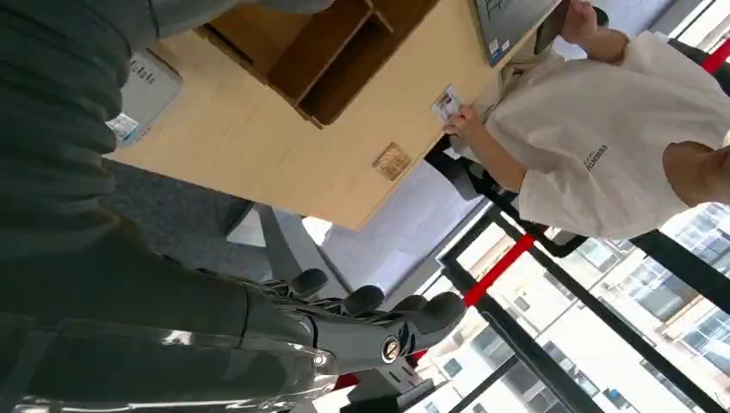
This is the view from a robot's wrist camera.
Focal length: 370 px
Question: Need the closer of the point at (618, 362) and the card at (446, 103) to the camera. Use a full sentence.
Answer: Looking at the point at (618, 362) and the card at (446, 103), what sits nearer the lens is the card at (446, 103).

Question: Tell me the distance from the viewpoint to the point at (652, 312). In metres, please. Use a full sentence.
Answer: From the lens, the point at (652, 312) is about 2.84 meters away.

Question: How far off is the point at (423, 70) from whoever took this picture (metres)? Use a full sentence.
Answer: The z-distance from the camera to the point at (423, 70) is 0.56 meters.

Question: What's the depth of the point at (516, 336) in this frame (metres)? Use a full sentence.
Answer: The point at (516, 336) has a depth from the camera of 3.28 meters.

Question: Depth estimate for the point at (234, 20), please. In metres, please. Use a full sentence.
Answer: The point at (234, 20) lies at roughly 0.30 meters from the camera.

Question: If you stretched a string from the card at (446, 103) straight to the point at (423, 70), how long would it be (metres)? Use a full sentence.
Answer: The distance of the card at (446, 103) from the point at (423, 70) is about 0.11 meters.

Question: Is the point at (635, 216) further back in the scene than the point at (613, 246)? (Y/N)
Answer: N

